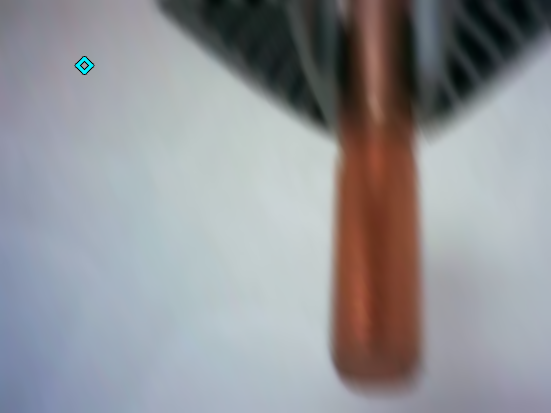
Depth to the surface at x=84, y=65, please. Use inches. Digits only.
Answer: 6.2
